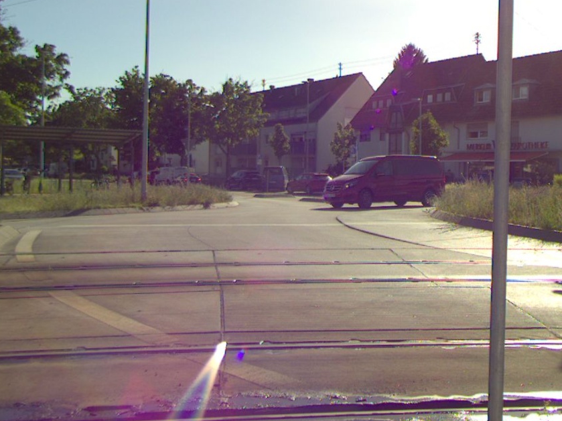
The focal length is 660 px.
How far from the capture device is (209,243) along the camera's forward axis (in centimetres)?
1122

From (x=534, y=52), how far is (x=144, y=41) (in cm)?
3783

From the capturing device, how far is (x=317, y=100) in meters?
73.3

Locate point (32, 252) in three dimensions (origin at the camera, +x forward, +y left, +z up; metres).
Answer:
(10.30, 3.66, -0.58)

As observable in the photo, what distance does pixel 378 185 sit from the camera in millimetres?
24366

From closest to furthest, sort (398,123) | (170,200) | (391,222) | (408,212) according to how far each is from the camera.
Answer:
(391,222)
(408,212)
(170,200)
(398,123)

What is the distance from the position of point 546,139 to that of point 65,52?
33925mm

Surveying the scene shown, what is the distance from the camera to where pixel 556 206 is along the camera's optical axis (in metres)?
12.8

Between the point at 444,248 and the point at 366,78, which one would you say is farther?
the point at 366,78

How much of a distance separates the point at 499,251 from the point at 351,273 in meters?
3.20

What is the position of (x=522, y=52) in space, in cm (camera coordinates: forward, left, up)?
(5181, -1981, 1243)

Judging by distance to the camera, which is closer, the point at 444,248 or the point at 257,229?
the point at 444,248

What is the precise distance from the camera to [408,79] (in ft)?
205

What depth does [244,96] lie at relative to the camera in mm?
65760

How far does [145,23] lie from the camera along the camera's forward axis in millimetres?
22672

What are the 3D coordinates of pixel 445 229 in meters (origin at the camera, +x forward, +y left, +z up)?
(12.89, -3.28, -0.37)

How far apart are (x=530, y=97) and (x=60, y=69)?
33123 millimetres

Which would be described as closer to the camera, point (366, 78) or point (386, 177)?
point (386, 177)

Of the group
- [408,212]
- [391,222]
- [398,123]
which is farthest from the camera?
[398,123]

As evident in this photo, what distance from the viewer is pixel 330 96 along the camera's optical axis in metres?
71.3

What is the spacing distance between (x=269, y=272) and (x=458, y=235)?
4789 mm

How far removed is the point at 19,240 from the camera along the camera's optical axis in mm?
11530

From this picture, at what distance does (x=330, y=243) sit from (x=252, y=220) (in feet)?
12.6
